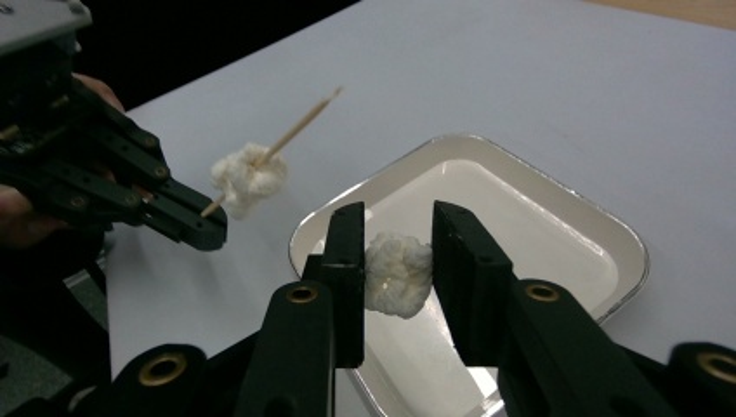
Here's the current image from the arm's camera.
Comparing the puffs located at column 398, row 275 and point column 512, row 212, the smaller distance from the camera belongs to the puffs located at column 398, row 275.
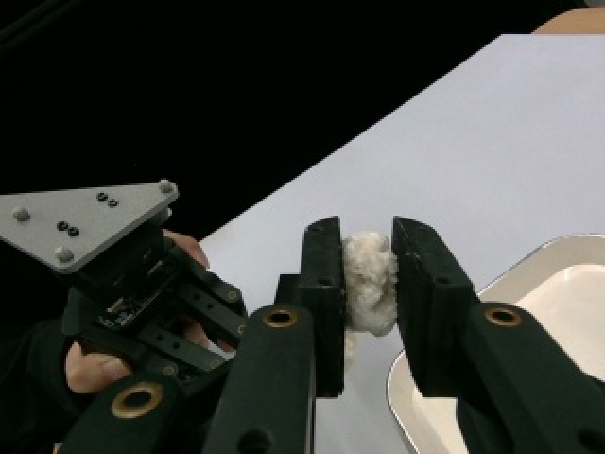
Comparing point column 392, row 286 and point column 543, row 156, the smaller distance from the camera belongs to point column 392, row 286.
